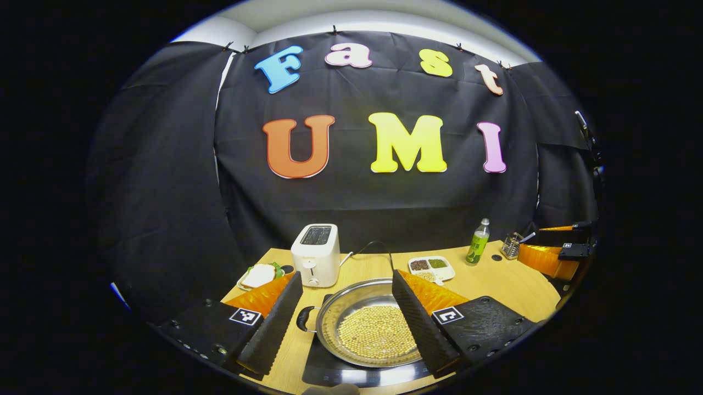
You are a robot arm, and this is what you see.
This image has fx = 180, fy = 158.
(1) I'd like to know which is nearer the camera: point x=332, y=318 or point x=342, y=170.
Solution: Point x=332, y=318
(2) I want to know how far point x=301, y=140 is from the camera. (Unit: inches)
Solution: 27.1 inches
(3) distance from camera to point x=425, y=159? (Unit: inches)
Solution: 27.3 inches
